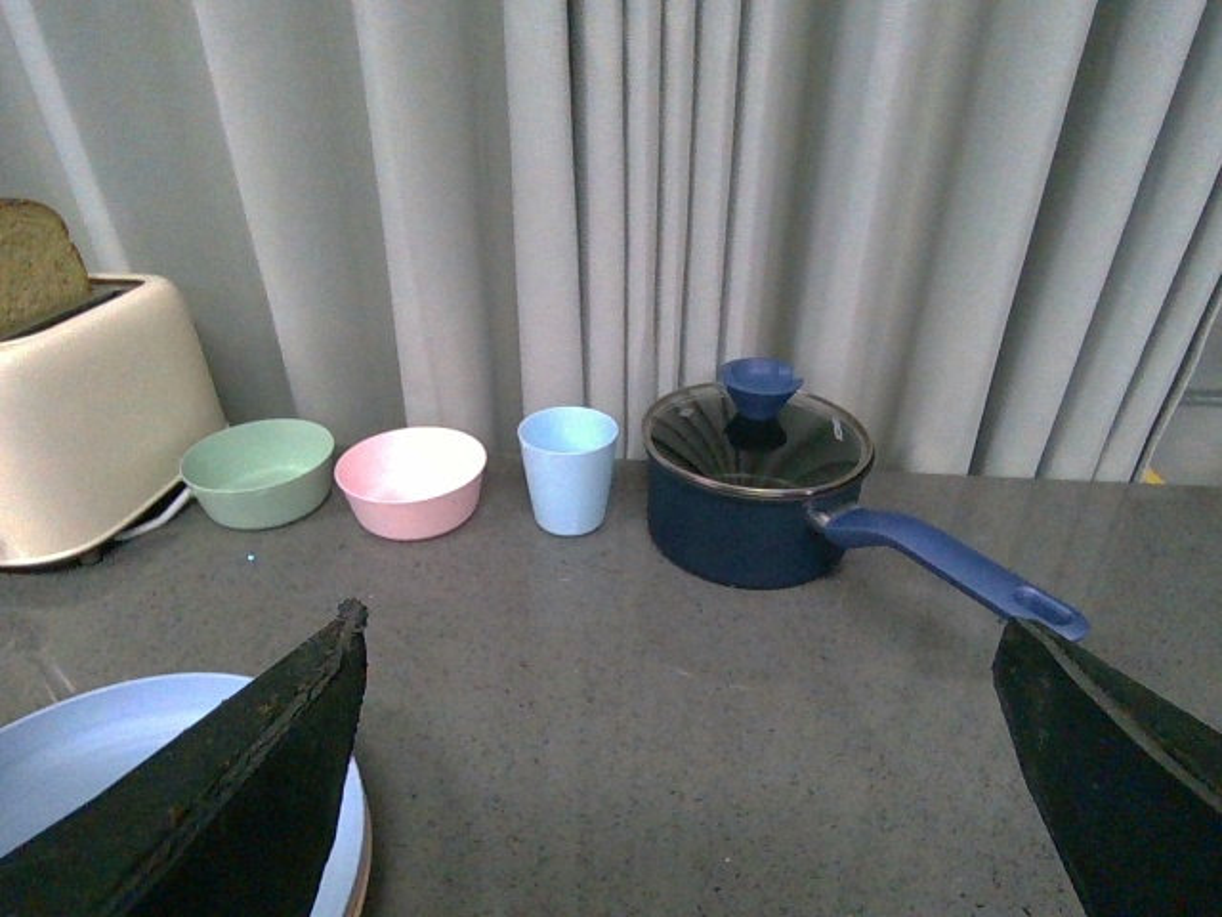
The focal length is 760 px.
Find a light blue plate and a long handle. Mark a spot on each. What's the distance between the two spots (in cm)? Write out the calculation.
Light blue plate: pixel (96, 755), depth ≈ 38.4 cm
Long handle: pixel (948, 568), depth ≈ 40.1 cm
Gap across the image ≈ 45.1 cm
Depth gap = 40.1 - 38.4 = 1.7 cm
Total distance = √(gap across the image² + depth gap²) = √(45.1² + 1.7²) = 45.1 cm
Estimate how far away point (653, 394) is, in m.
0.652
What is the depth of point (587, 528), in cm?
58.3
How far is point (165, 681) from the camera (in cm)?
39.7
